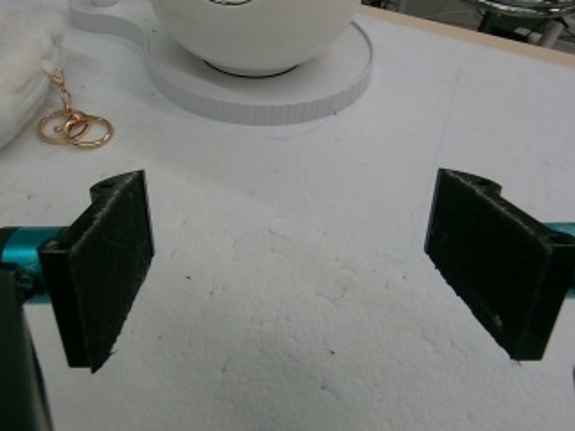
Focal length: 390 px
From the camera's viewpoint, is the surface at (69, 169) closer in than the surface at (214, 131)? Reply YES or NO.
YES

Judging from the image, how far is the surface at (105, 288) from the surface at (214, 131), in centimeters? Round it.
17

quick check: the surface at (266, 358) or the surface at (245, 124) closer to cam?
surface at (266, 358)

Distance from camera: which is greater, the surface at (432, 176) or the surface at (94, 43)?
surface at (94, 43)

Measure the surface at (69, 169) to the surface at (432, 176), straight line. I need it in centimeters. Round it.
20

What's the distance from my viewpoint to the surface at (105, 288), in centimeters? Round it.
8

